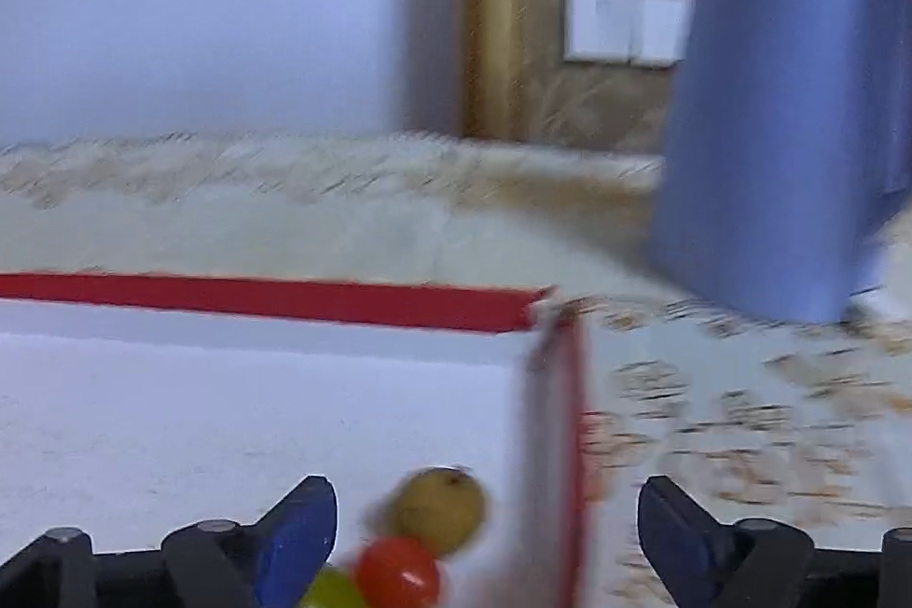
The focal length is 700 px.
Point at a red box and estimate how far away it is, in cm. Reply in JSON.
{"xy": [273, 294], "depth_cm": 29.0}
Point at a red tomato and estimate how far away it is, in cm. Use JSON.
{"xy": [397, 577], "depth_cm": 17.5}
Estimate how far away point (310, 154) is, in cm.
57.4
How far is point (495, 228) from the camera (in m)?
0.44
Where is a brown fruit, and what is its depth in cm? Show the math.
Position in the image: (439, 507)
Edges: (403, 484), (477, 530)
Apparent size = √((477 − 403)² + (530 − 484)²) = 87 px
Physical size ≈ 2.6 cm
Depth = focal length × physical size ÷ apparent size = 700 × 2.6 ÷ 87 = 20.9 cm
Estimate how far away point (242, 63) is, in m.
0.87
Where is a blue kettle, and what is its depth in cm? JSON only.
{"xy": [805, 103], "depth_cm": 29.7}
